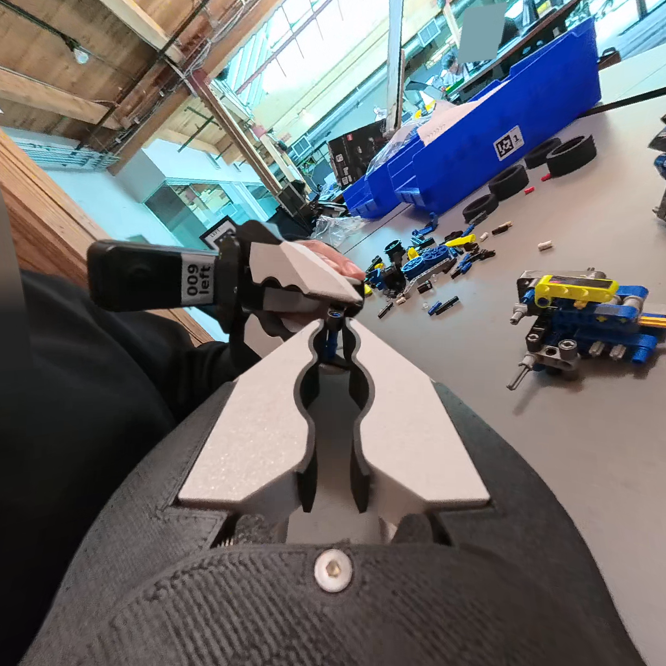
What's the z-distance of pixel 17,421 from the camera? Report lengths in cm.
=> ~21.1 cm
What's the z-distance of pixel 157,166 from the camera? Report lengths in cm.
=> ~482.4 cm
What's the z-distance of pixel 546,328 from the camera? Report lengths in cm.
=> ~17.0 cm
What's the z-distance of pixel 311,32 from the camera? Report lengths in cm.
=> ~523.9 cm
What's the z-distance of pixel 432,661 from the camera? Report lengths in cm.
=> ~3.9 cm
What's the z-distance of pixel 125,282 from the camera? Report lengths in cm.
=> ~20.6 cm
